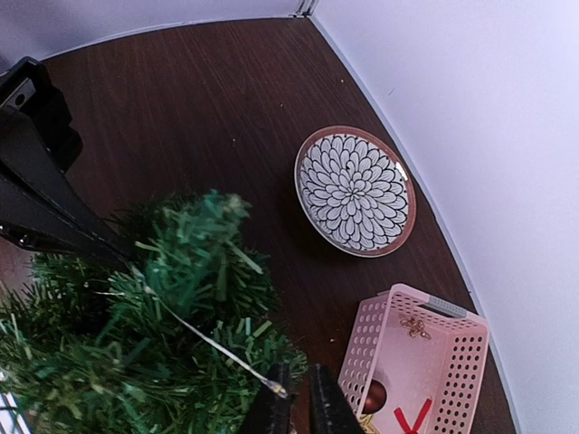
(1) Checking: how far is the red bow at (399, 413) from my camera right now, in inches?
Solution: Approximately 14.7 inches.
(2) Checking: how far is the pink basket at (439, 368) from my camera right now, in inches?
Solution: Approximately 16.5 inches.
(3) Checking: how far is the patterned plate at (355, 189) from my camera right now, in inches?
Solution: Approximately 18.2 inches.
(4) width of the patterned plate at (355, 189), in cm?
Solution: About 20.5 centimetres.
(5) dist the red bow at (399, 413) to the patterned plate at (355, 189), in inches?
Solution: Looks like 13.9 inches.
